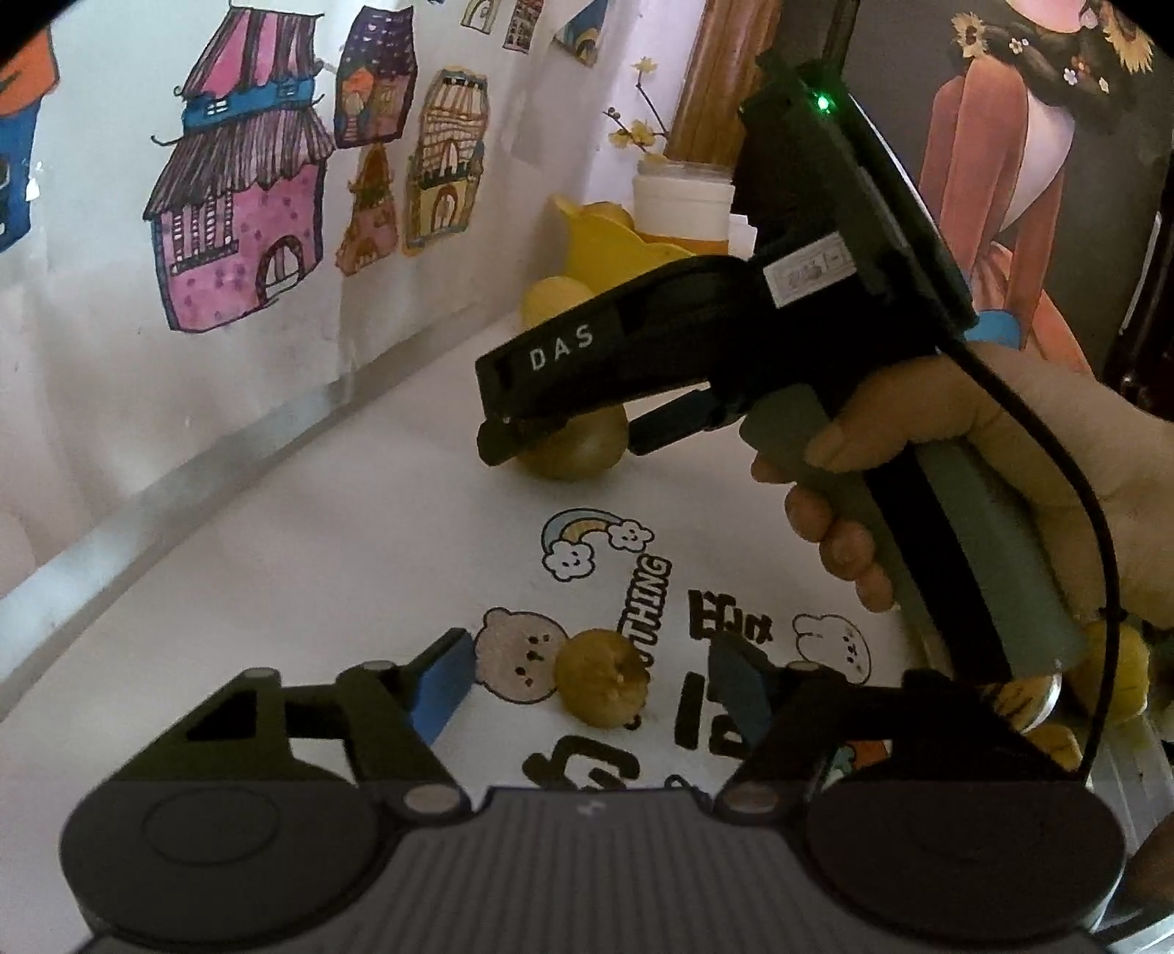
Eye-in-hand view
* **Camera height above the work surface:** 142 mm
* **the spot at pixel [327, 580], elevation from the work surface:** 0 mm
